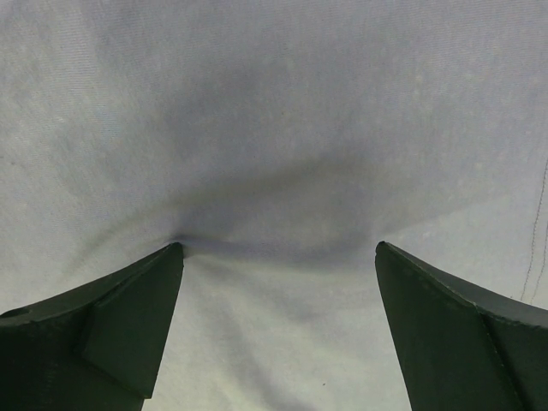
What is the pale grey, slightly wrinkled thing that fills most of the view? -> A piece of fabric
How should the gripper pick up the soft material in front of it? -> Pinch a raised fold gently
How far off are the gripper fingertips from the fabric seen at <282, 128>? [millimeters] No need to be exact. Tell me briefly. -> The separation between the fingertips and the fabric seen at <282, 128> measures 53 mm.
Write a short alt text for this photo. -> Two dark gripper fingers are held over a pale, softly creased cloth.
